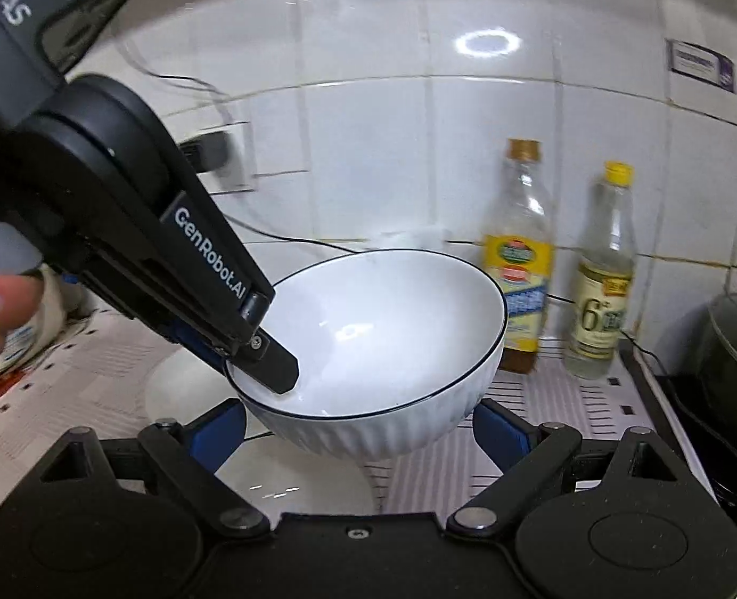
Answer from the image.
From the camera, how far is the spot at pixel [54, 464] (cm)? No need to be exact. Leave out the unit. 6
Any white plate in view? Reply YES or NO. YES
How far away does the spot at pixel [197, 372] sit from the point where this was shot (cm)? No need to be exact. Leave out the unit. 42
